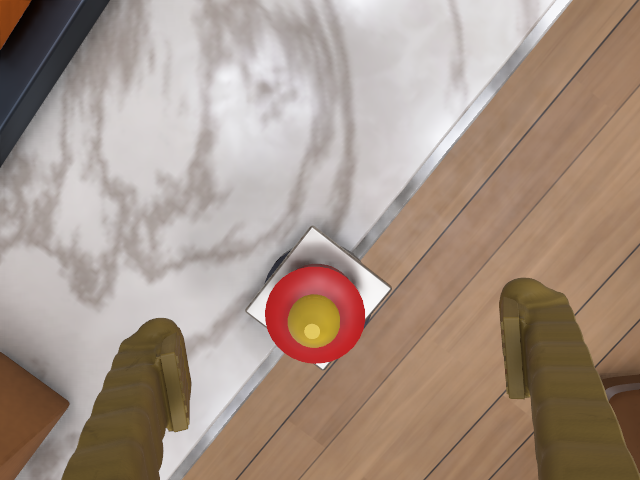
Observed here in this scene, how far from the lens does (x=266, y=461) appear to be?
4.376ft

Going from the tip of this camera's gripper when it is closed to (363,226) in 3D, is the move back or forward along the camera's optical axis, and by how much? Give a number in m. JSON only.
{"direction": "forward", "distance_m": 0.084}

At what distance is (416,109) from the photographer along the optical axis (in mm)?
301

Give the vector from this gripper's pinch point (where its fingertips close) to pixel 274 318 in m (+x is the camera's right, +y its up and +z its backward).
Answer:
(-0.035, 0.003, -0.043)

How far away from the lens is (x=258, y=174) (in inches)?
12.24

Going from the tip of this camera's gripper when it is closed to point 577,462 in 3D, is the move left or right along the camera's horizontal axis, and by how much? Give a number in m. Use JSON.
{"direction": "right", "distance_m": 0.042}

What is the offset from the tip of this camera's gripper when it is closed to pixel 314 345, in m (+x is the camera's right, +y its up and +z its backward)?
(-0.013, -0.010, -0.033)

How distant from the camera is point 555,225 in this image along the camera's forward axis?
3.958 ft

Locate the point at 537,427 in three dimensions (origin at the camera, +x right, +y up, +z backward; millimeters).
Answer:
(52, -45, -118)

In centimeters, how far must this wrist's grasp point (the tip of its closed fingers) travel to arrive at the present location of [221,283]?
12.1

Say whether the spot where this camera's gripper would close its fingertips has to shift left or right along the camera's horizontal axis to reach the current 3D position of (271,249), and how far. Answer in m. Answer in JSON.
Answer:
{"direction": "left", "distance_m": 0.041}

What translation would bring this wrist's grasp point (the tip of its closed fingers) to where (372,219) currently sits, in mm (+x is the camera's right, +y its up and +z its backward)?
(23, 59, -83)

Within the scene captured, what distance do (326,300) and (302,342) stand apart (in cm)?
2.6

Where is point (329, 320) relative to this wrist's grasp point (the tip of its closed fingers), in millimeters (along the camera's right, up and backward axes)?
(-5, 4, -28)

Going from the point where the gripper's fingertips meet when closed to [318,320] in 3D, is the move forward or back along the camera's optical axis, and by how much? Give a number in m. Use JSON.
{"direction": "forward", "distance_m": 0.023}

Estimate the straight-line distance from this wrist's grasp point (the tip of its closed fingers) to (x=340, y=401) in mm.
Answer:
1135

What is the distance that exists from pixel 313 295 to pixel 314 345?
1.04 inches

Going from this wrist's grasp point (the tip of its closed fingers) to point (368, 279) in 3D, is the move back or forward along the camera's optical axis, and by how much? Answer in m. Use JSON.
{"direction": "forward", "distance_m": 0.075}

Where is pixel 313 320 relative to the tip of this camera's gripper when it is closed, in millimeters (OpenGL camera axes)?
(-13, 5, -22)

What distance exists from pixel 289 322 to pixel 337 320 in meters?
0.025
